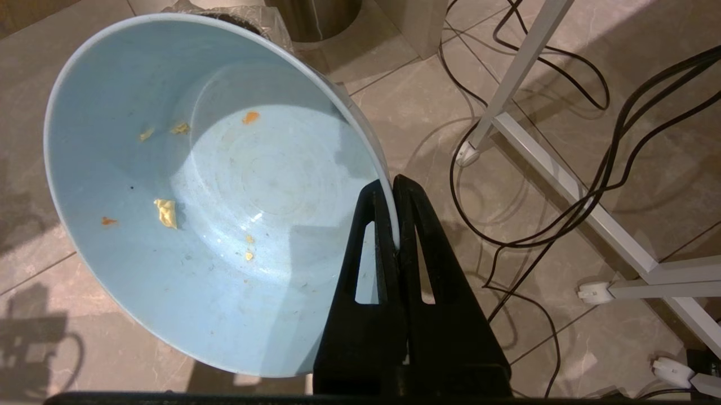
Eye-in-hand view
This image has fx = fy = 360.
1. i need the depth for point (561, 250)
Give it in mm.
685 millimeters.
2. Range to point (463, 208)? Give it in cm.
Depth: 71.1 centimeters.
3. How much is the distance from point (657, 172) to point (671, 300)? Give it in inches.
That's roughly 13.0 inches.
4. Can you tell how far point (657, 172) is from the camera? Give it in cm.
72.1 centimeters.
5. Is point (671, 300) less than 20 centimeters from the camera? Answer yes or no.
No.
